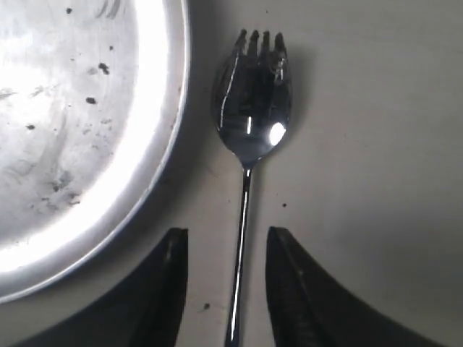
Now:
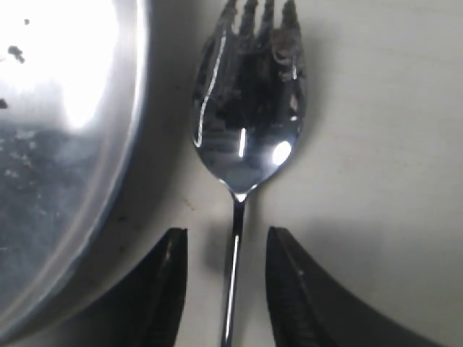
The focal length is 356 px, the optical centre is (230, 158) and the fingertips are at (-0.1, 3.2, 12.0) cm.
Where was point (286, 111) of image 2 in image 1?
[278, 105]
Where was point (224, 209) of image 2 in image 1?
[237, 176]
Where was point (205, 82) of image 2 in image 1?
[224, 87]
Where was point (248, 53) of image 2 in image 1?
[253, 67]
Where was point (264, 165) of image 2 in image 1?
[265, 143]
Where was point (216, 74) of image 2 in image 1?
[232, 80]
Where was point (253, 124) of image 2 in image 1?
[257, 114]
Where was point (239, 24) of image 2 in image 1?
[247, 49]
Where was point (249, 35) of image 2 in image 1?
[253, 56]
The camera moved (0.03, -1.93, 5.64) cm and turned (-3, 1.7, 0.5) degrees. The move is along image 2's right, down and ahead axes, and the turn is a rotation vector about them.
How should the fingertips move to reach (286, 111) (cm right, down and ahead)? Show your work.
Match in image 1: (278, 105)
Lens distortion: small, but the parallax is too slight for a reliable depth
Depth by eye ≈ 11.1 cm
Right of the camera = (x - centre x) · depth / focal length = (286 - 230) · 11.1 / 356 = 1.7 cm
Down from the camera = (y - centre y) · depth / focal length = (111 - 158) · 11.1 / 356 = -1.5 cm
From the fingertips = (right, down, depth) - fingertips = (1.7, -1.5, 11.1) - (-0.1, 3.2, 12.0) = (1.8, -4.7, -0.9) cm
Is that point where the fingertips would close? no
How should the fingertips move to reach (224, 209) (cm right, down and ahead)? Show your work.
Match in image 1: (237, 176)
Lens distortion: small
Without the rotation = (237, 176) rotated by (3, -1.7, -0.5) degrees = (227, 157)
Disparity in y = 157 - 209 = -52 px
Pixels from centre = 157 - 158 = -1 px
Depth = (focal length · move down - pixels from centre · move ahead) / disparity = (356 · (-1.93) - (-1) · 5.64) / (-52) = (-687.08 - (-5.64)) / (-52) = -681.44 / (-52) = 13.1 cm
Right of the camera = (x - centre x) · depth / focal length = (224 - 230) · 13.1 / 356 = -0.2 cm
Down from the camera = (y - centre y) · depth / focal length = (209 - 158) · 13.1 / 356 = 1.9 cm
From the fingertips = (right, down, depth) - fingertips = (-0.2, 1.9, 13.1) - (-0.1, 3.2, 12.0) = (-0.1, -1.3, 1.1) cm
Is that point where the fingertips would close? maybe
